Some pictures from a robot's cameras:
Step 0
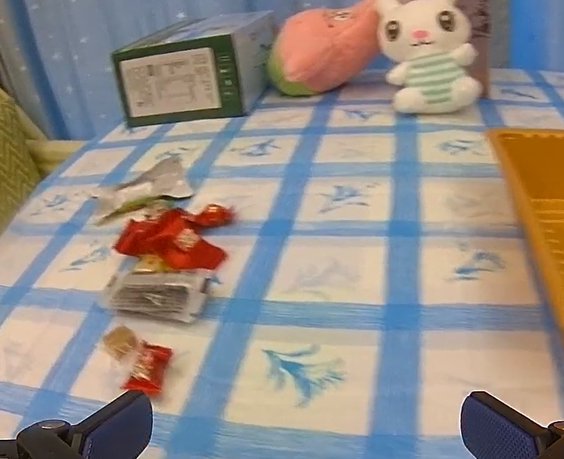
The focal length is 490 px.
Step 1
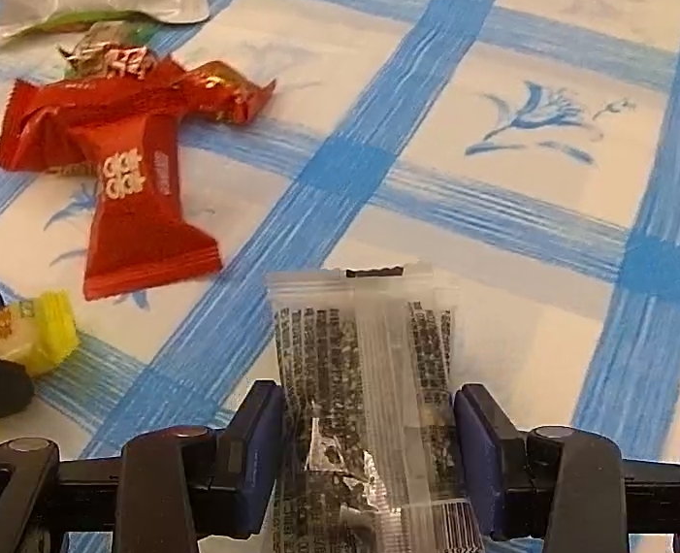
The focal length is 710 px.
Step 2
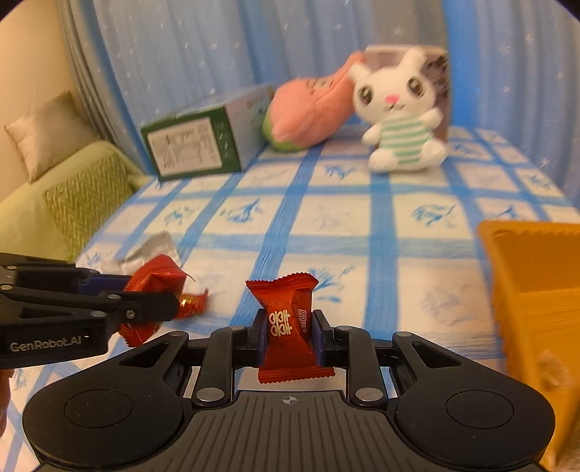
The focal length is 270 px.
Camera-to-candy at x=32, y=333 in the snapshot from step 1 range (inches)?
7.4 inches

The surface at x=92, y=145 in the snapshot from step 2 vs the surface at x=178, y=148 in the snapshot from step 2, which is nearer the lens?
The surface at x=178, y=148 in the snapshot from step 2

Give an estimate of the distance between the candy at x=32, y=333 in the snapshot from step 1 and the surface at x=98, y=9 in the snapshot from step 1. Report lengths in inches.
7.7 inches

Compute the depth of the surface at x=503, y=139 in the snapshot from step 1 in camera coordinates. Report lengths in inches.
10.1 inches

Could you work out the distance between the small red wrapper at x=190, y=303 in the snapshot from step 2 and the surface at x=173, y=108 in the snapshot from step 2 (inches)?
38.7 inches

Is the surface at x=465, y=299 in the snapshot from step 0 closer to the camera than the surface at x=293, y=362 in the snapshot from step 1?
No

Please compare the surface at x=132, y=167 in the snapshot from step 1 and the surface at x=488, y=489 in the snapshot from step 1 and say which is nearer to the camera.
The surface at x=488, y=489 in the snapshot from step 1

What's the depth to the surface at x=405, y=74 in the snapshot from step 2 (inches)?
11.4 inches

